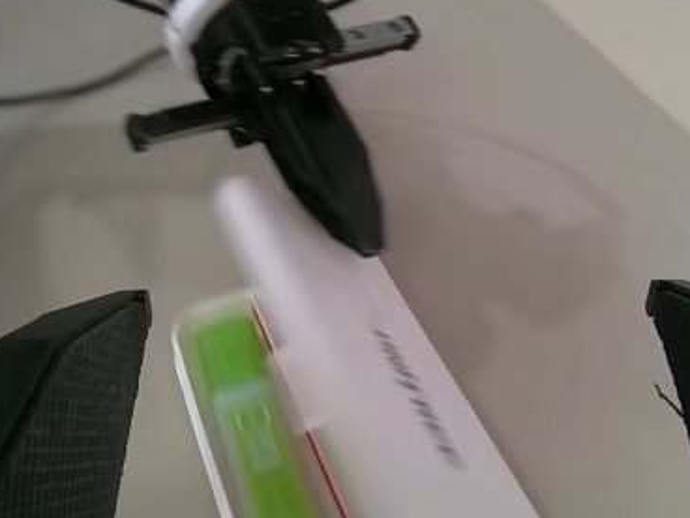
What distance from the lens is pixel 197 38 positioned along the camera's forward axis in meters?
0.268

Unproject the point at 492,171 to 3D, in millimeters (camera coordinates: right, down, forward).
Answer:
(78, -47, 394)

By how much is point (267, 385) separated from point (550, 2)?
1.216 feet

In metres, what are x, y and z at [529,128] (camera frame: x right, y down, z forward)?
(0.105, -0.074, 0.419)

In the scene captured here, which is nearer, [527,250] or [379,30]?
[379,30]

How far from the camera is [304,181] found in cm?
26.8

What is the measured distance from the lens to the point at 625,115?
16.75 inches

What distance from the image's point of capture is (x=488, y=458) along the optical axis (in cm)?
25.7

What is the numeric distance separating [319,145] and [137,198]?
0.151m

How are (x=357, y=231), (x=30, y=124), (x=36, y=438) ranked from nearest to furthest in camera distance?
(x=36, y=438)
(x=357, y=231)
(x=30, y=124)

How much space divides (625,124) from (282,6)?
243 mm

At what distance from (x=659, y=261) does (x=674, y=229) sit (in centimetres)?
2.6

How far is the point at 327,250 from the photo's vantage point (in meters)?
0.302

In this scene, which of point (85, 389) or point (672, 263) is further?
point (672, 263)

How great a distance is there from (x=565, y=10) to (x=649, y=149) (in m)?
0.153

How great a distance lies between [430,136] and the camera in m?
0.418

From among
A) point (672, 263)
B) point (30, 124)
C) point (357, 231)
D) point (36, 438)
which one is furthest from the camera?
point (30, 124)

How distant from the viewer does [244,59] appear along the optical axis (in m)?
0.258

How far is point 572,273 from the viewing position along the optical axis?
0.342 meters

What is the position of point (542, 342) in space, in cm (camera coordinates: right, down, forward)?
(8.3, 3.5, 31.2)

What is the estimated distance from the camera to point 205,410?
281 mm

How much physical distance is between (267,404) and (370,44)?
0.142 meters

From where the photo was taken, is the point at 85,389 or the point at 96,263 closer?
the point at 85,389
